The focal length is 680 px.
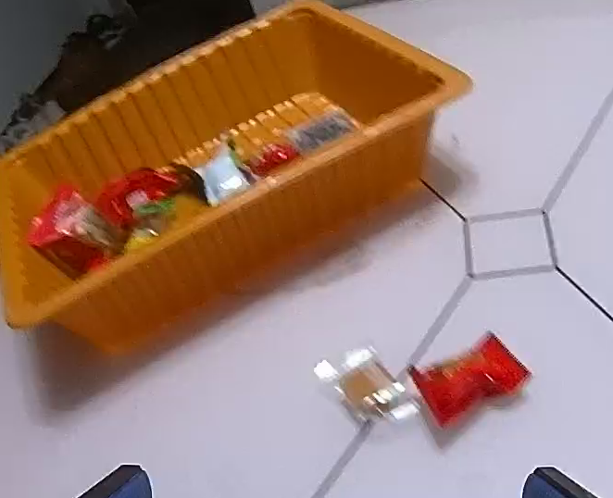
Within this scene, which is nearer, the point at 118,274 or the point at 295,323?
the point at 118,274

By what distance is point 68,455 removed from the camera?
0.340 m

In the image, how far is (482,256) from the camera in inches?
14.14

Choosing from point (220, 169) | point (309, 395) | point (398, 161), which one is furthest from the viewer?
point (220, 169)

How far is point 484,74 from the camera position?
1.625 feet

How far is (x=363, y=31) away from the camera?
0.445 m

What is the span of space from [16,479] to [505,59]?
17.42 inches

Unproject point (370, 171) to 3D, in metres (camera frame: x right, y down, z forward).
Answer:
(0.036, -0.043, 0.385)

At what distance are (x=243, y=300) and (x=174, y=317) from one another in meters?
0.041

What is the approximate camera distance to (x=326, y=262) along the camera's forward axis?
39.0 centimetres

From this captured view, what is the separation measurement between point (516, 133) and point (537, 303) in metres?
0.148

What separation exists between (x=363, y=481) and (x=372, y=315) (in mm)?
96

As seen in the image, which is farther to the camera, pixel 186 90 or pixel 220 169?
pixel 186 90

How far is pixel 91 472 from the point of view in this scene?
32.7 cm

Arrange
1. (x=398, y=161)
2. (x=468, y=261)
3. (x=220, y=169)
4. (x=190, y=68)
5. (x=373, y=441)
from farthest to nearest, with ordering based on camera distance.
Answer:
(x=190, y=68) > (x=220, y=169) > (x=398, y=161) > (x=468, y=261) > (x=373, y=441)

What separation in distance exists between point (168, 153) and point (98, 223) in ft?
0.366

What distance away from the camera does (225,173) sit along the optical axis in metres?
0.437

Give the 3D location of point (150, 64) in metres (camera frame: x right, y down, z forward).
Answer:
(-0.633, -0.755, 2.699)

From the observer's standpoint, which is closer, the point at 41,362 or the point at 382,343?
the point at 382,343

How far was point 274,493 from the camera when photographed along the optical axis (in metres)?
0.290

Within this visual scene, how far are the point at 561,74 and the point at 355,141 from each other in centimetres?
21.2

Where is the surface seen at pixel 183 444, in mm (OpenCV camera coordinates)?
(-60, 94, 324)

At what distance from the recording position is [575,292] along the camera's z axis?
0.323m
